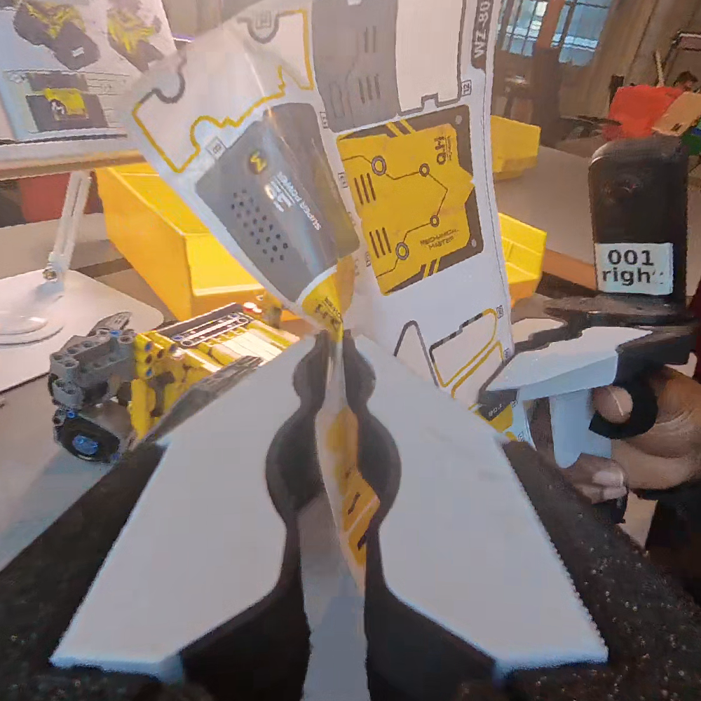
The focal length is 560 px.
When the sticker sheet seen at 409,167 and the point at 328,696 are compared by distance to the camera, the closer is the sticker sheet seen at 409,167.
The segment joining the point at 75,564 and the sticker sheet seen at 409,167 has a length of 0.14m.
The real-world distance between the point at 296,273 and the point at 370,451 is approximately 0.06m.
Measured from the camera, the point at 370,451 is 0.11m away.
Of the point at 106,147 and the point at 294,131, the one farther from the camera is the point at 106,147.
Measured from the camera, the point at 296,273 is 0.14m away.
In terms of distance to the camera, between the point at 532,279 and the point at 75,564 the larger belongs to the point at 532,279.
A straight line from the point at 106,147 to the point at 294,131 would be 0.37m long.
